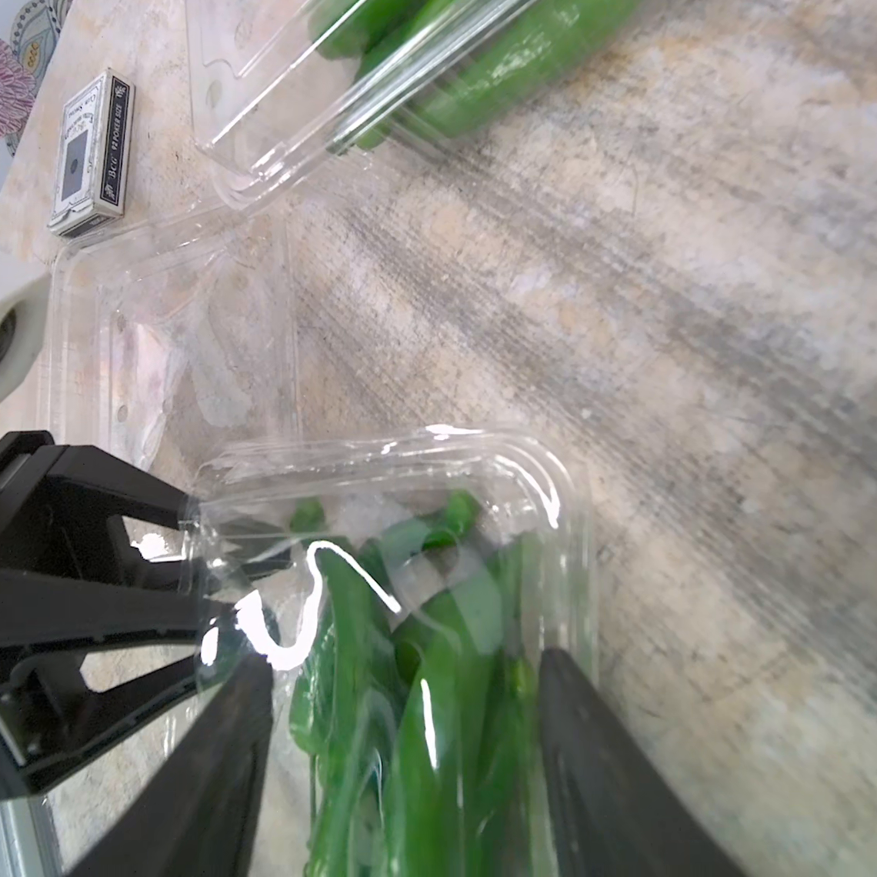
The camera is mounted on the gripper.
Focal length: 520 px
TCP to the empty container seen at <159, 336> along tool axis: 20.9 centimetres
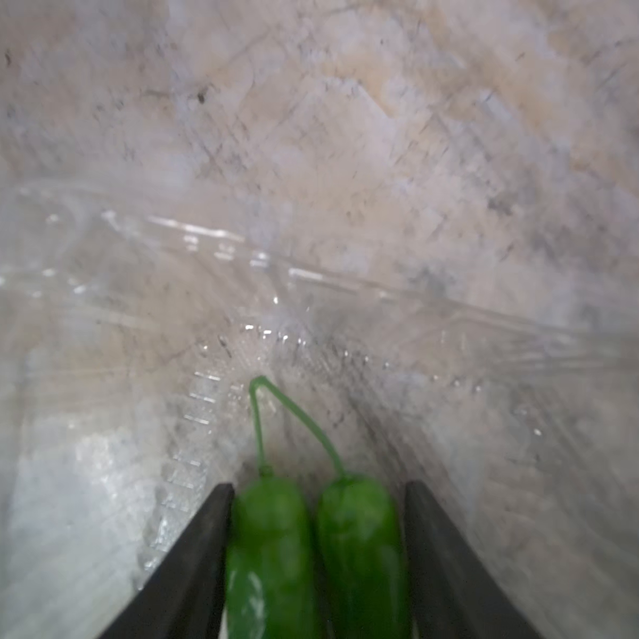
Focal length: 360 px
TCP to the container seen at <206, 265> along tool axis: 3.9 centimetres
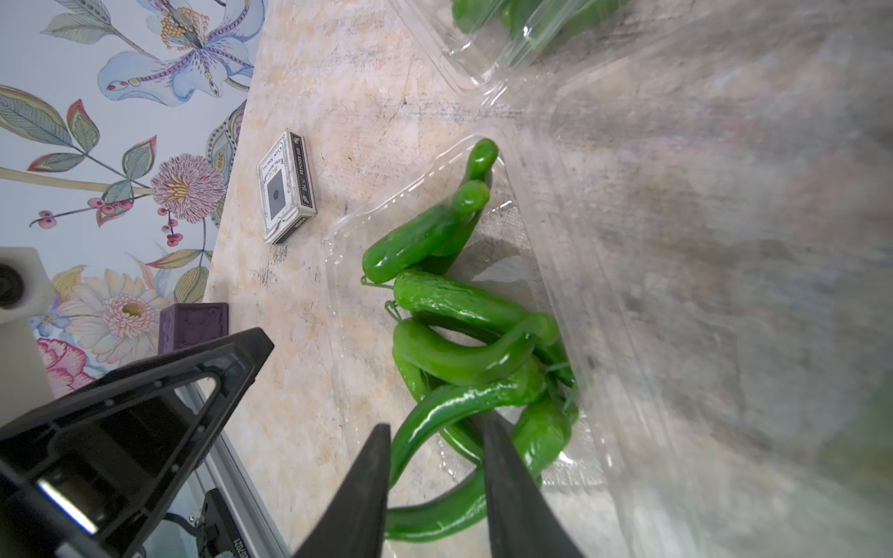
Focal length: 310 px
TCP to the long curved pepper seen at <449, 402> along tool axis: 3.2 centimetres
